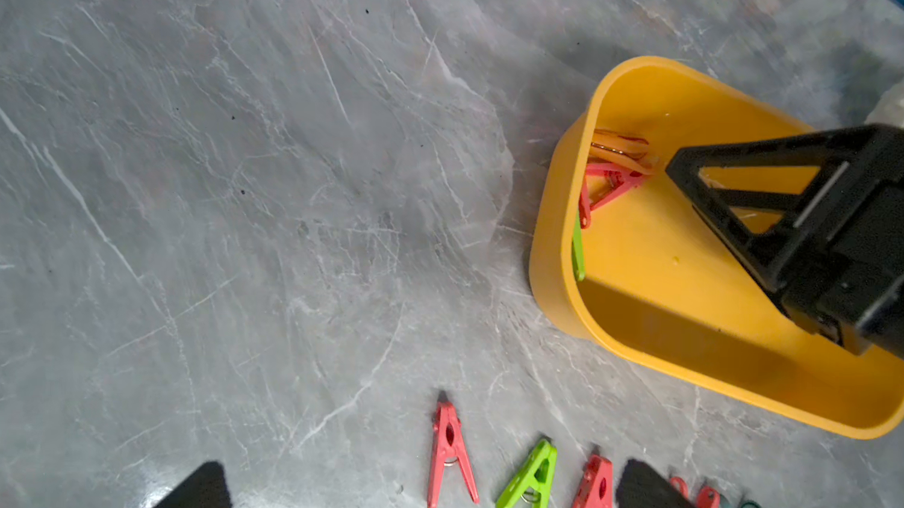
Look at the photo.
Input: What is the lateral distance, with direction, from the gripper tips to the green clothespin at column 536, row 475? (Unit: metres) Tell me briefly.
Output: 0.066m to the right.
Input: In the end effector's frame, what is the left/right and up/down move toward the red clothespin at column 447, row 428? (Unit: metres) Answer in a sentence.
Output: Move the gripper 0.010m to the right and 0.108m down.
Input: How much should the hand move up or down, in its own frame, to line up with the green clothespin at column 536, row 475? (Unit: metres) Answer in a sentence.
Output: Move 0.144m down.
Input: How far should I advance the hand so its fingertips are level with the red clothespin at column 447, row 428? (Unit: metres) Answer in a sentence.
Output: It's 0.109m.
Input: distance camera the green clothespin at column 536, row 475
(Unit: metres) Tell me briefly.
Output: 0.254m from the camera.
